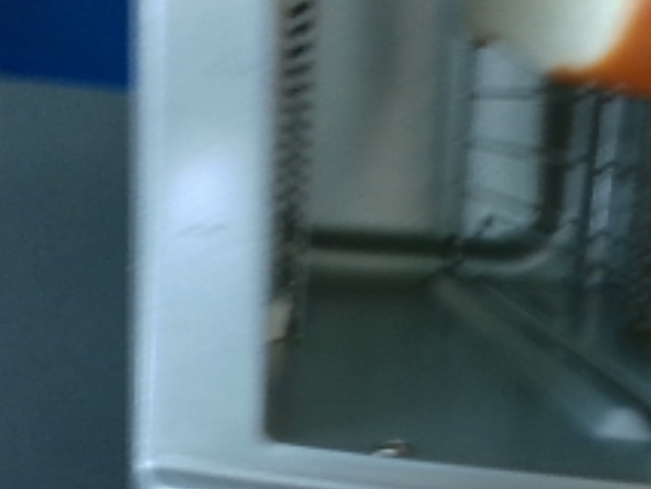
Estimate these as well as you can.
depth at pixel column 191, row 261	17.4 cm
closer to camera (pixel column 22, row 322 vs pixel column 148, row 65)	Pixel column 148, row 65
pixel column 536, row 328 camera distance	28.6 cm
camera range to pixel column 545, row 1	22.2 cm
depth to pixel column 615, row 426	20.1 cm
